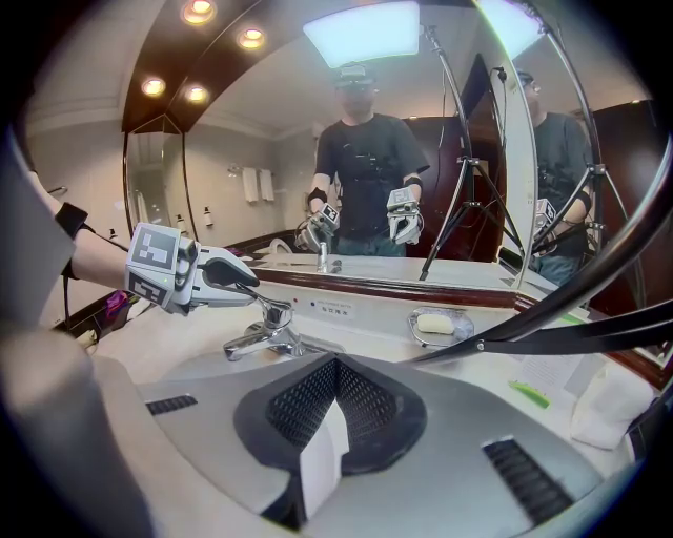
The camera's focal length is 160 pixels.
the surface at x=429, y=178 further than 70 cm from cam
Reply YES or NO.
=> YES
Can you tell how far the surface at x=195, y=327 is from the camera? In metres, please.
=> Estimated at 0.378 m.
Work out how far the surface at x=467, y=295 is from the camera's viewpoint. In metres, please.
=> It's 0.224 m away.
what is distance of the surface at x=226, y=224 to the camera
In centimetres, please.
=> I'd say 129.3 cm.
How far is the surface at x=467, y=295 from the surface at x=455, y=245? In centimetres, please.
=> About 87.0 cm apart.
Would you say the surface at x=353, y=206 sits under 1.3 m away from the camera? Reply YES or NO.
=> YES
